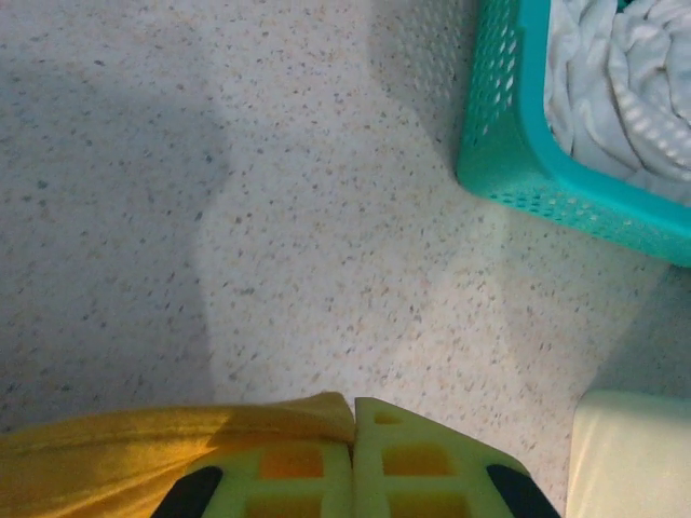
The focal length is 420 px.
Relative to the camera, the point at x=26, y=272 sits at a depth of 190mm.
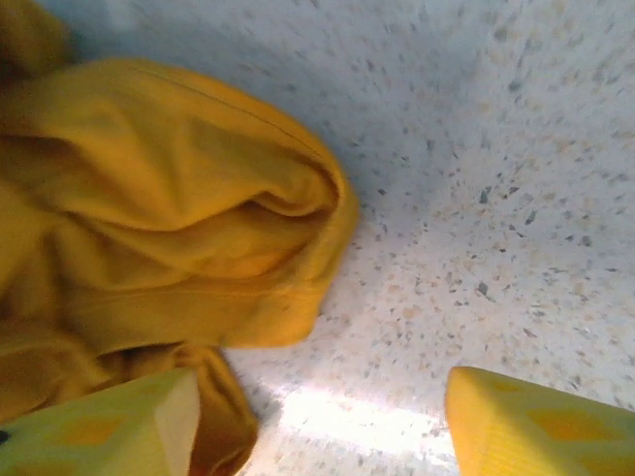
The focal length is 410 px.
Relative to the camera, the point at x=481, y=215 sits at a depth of 137mm.
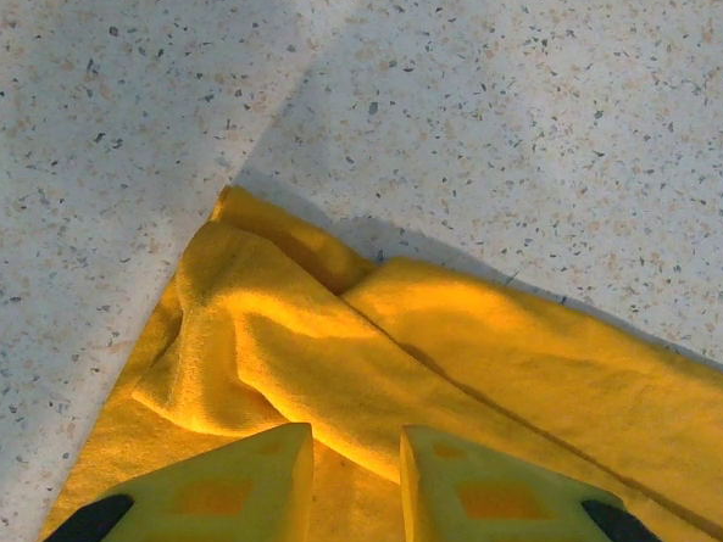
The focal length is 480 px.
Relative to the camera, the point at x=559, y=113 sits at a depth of 196mm.
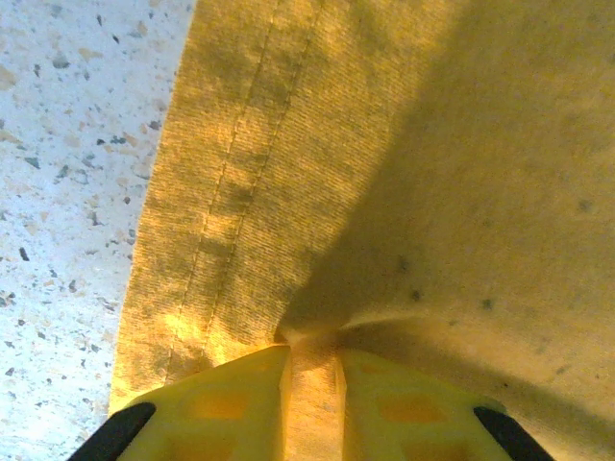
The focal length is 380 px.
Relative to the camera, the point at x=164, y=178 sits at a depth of 79mm.
